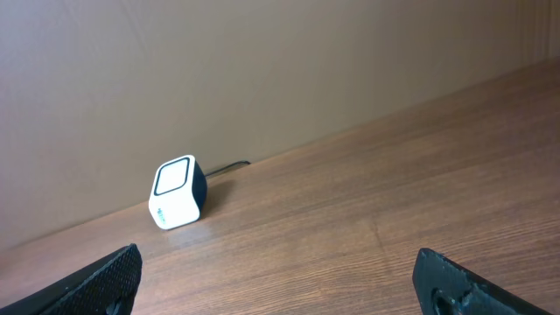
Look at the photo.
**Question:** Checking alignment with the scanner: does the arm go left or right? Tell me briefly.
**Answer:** Going by the photo, left.

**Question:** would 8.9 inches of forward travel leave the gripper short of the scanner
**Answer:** yep

